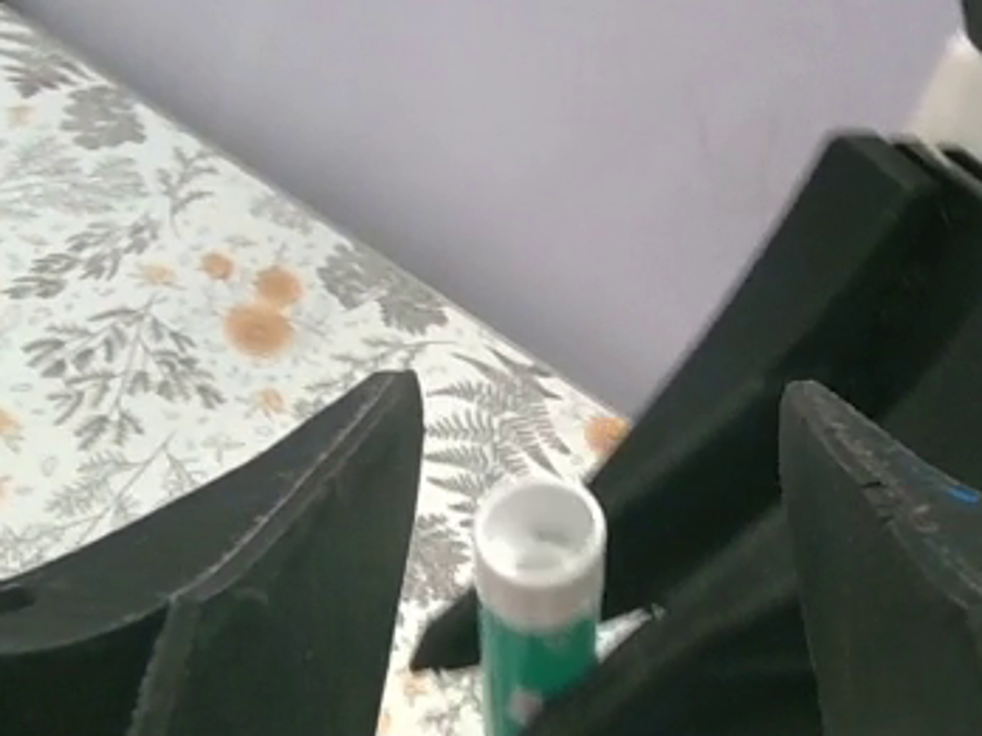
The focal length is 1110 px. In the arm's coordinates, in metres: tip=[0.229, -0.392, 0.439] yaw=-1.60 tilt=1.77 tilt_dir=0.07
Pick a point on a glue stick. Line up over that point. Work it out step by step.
Glue stick: at (537, 528)
Spot straight below the gripper: (526, 506)
Error right in the picture ≈ 0.003 m
Error up in the picture ≈ -0.003 m
Picture right, in the arm's axes = (cos(yaw), sin(yaw)) = (cos(-1.60), sin(-1.60)) = (-0.029, -1.000)
Picture up, in the arm's axes = (-sin(yaw), cos(yaw)) = (1.000, -0.029)
Move = error right × picture right + error up × picture up = 0.003 × (-0.029, -1.000) + (-0.003) × (1.000, -0.029) = (-0.003, -0.003) m
Target = tip + move = (0.229, -0.392) + (-0.003, -0.003) = (0.226, -0.395) m
Distance to move = √((-0.003)² + (-0.003)²) = 0.004 m
Lined up before moving (within 0.02 m)? 0.004 < 0.02, so yes
